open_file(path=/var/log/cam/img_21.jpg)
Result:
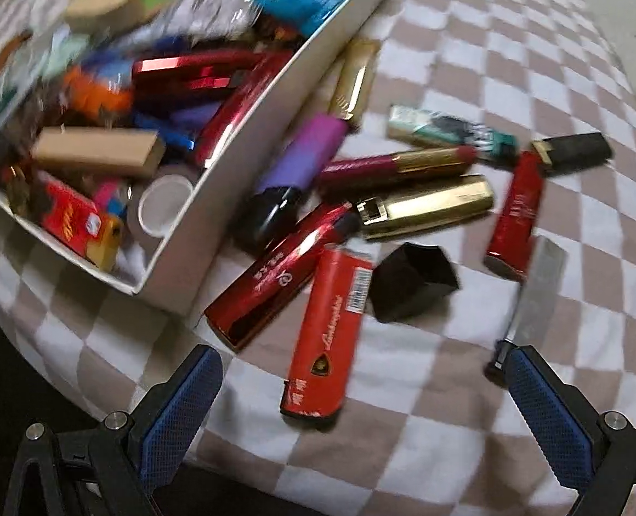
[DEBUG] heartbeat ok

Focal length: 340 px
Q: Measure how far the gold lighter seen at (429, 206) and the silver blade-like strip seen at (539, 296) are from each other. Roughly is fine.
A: around 70 mm
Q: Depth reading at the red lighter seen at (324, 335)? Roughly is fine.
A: around 128 mm
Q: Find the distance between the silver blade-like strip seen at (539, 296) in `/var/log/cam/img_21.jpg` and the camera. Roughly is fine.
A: around 135 mm
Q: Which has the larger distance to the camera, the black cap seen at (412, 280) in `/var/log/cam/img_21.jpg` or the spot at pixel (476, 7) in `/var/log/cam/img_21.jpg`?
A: the spot at pixel (476, 7) in `/var/log/cam/img_21.jpg`
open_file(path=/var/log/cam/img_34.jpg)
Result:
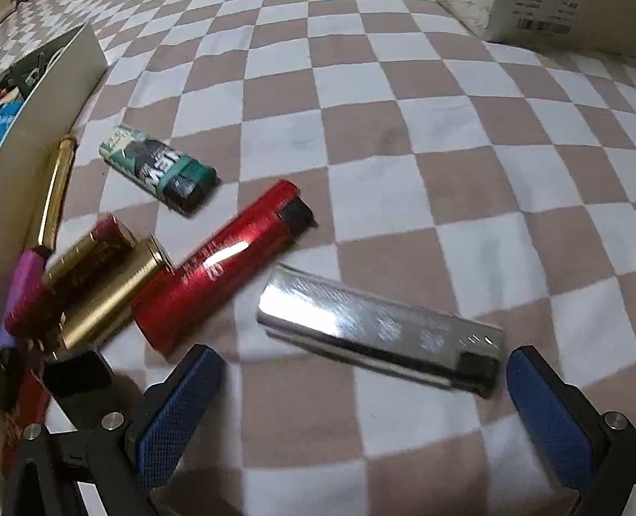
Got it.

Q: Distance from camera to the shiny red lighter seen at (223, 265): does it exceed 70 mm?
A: yes
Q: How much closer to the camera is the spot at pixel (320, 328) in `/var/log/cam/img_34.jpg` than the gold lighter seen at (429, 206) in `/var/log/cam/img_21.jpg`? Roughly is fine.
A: 52 mm
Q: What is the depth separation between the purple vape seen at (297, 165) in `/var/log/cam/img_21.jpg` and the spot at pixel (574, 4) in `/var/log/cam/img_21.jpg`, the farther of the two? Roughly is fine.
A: around 109 mm
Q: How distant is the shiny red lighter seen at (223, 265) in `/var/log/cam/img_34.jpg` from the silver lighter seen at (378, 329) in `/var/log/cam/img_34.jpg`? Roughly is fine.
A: around 57 mm
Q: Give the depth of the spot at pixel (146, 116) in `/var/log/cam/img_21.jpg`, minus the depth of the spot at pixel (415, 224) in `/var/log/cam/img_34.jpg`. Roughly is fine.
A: 28 mm
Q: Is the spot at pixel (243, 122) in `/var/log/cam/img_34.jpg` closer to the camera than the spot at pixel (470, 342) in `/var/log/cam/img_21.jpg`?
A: no
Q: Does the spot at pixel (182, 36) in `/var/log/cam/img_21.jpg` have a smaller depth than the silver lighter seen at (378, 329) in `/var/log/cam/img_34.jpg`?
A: no
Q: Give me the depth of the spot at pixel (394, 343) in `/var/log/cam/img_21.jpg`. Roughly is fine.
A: around 137 mm
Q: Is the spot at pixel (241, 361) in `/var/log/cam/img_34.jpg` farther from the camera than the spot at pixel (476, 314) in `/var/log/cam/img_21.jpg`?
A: no
